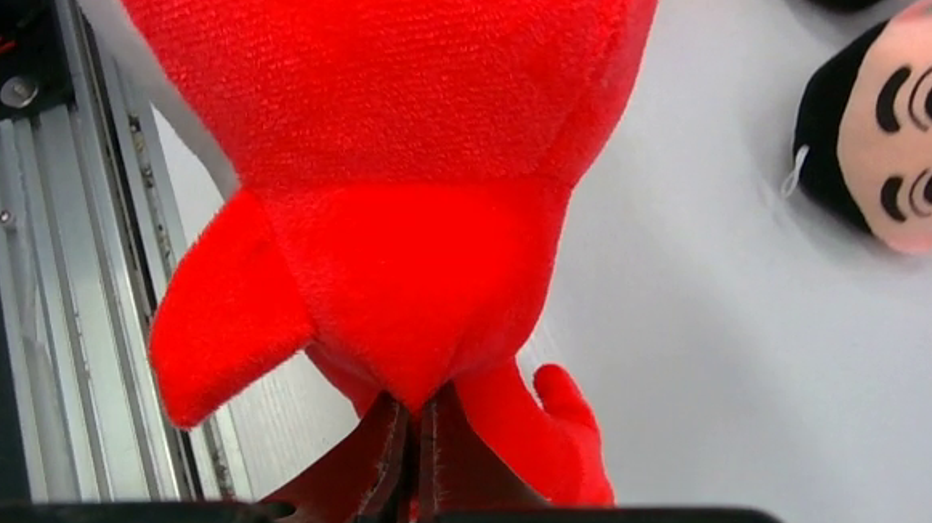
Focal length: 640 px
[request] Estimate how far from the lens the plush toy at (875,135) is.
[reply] 13.0 inches
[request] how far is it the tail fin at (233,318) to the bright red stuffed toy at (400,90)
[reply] 2.1 inches
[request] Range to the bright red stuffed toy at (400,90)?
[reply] 4.4 inches
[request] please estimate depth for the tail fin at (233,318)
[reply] 4.8 inches
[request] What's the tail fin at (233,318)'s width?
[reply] 1.2 inches
